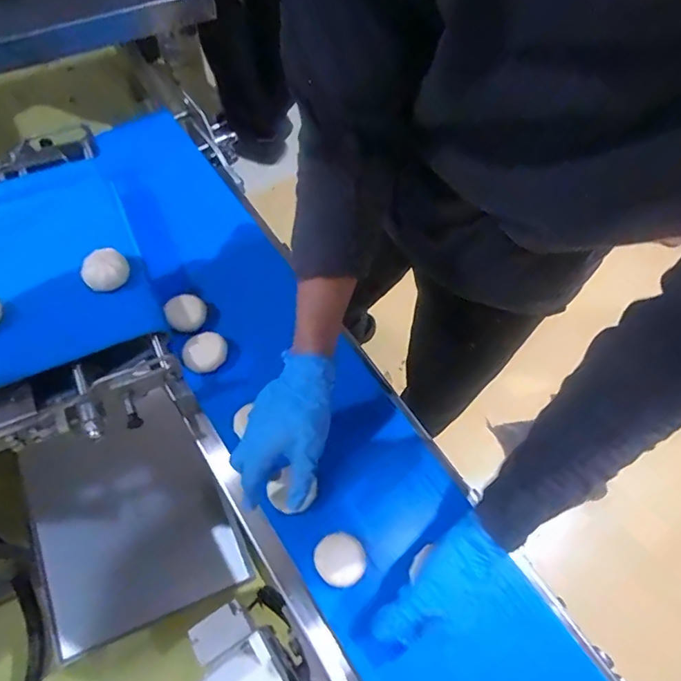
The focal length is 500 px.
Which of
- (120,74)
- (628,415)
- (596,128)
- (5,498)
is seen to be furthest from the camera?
(120,74)

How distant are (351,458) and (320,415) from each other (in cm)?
15.4

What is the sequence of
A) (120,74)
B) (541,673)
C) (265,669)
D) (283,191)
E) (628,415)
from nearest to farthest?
(628,415), (265,669), (541,673), (283,191), (120,74)

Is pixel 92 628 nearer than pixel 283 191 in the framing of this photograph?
Yes

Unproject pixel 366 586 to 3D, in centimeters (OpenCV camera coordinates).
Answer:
(2.8, 26.2, 53.5)

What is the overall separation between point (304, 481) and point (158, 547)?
766 millimetres

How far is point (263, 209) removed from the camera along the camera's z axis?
5.440 feet

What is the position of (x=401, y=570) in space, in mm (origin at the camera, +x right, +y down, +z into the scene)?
(66, 249, 542)

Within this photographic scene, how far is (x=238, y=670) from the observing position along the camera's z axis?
0.574 m

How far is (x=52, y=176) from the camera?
2.219 ft

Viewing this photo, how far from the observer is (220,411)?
2.033 feet

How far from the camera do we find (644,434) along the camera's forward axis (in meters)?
0.388

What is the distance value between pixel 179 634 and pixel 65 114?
5.717 ft

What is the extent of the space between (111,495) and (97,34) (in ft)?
2.886

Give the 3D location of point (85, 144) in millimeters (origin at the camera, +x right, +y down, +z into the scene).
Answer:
(-358, -275, 712)

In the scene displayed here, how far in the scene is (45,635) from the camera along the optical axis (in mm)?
1032

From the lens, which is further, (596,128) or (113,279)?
(113,279)

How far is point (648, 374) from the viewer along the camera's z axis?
1.277 ft

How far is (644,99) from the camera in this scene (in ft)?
0.809

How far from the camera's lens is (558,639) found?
0.914 meters

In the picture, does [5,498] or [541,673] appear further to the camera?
[5,498]

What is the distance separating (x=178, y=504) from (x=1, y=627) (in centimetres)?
44.3
